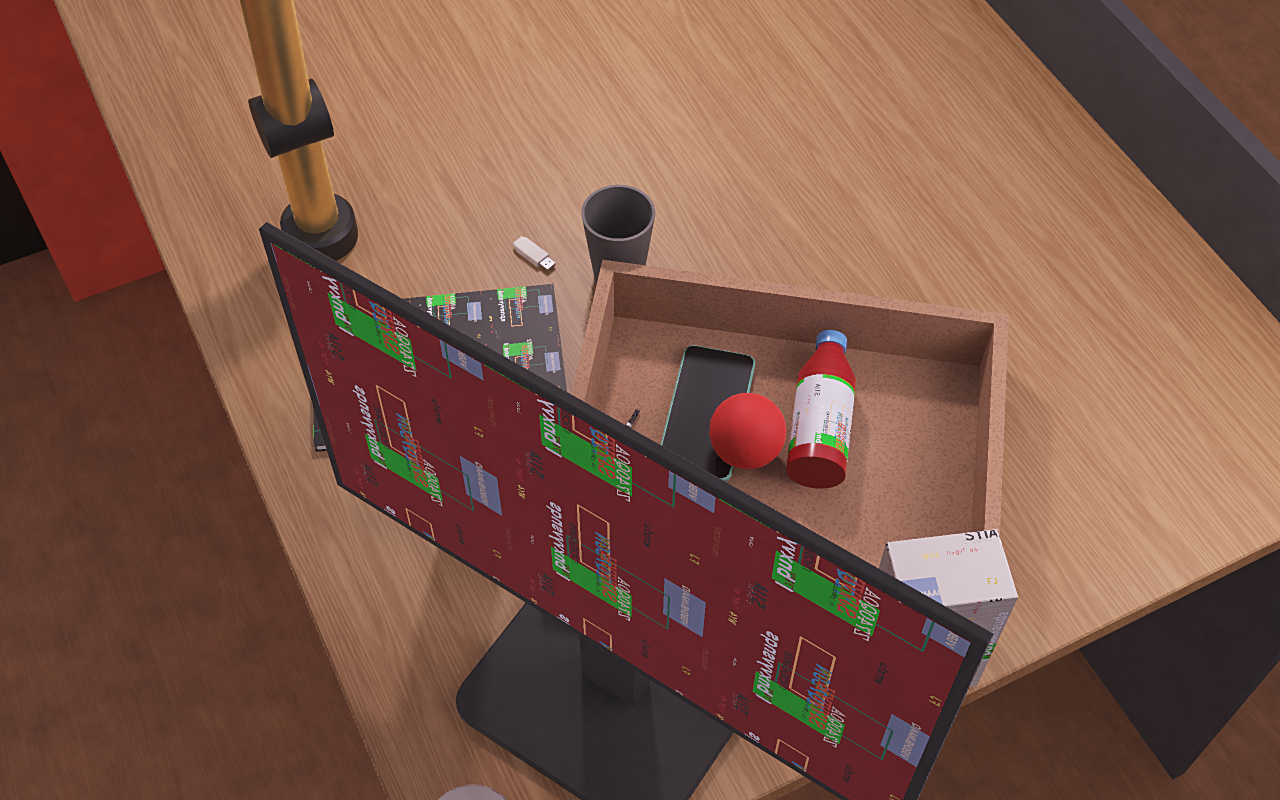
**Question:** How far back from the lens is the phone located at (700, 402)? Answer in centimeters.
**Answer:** 150 cm

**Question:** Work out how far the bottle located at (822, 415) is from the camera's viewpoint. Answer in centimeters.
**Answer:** 143 cm

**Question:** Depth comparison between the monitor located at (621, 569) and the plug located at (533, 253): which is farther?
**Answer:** the plug

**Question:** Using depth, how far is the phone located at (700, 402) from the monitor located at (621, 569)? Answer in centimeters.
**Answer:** 42 cm

